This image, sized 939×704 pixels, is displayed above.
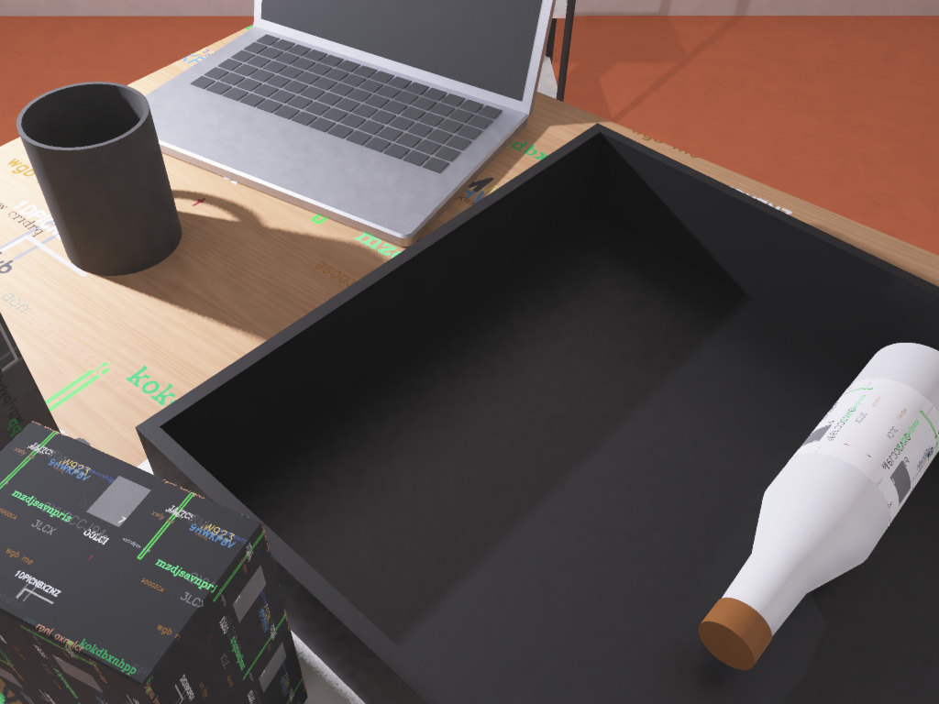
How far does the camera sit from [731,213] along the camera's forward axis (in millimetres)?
608

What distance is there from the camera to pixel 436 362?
1.913 feet

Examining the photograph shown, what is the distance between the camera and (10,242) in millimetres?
658

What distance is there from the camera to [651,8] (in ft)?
9.061

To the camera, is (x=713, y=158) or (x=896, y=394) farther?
(x=713, y=158)

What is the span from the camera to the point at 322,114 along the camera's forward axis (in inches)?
30.33

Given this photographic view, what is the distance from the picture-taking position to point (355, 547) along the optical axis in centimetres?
48.6

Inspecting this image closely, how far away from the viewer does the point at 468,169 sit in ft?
2.364

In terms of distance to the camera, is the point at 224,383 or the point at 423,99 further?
the point at 423,99

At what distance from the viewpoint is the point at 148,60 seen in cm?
248.8

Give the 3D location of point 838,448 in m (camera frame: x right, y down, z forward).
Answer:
(0.198, 0.052, 0.470)

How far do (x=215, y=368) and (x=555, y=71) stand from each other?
2151mm

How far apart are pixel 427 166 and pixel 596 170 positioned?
0.141m

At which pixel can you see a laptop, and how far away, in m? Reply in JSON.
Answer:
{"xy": [361, 104], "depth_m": 0.784}

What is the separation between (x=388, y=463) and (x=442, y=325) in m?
0.121

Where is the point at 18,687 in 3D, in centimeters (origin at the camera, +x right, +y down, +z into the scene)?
(-19.2, 14.3, 37.3)

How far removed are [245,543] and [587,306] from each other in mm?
369
